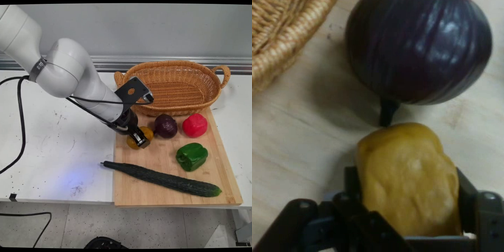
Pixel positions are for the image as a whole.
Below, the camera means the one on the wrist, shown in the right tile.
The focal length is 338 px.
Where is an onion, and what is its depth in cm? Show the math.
Position in the image: (419, 41)
Endpoints: (353, 73), (481, 9)
Size in pixels = √((481 - 353)² + (73 - 9)²) = 143 px
Physical size ≈ 7.4 cm
Depth = focal length · physical size / size in pixels = 338 · 7.4 / 143 = 17.5 cm
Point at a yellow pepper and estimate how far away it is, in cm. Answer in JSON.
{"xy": [408, 178], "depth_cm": 15.2}
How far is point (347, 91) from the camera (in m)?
0.23
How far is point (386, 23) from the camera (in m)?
0.17
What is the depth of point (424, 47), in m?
0.16
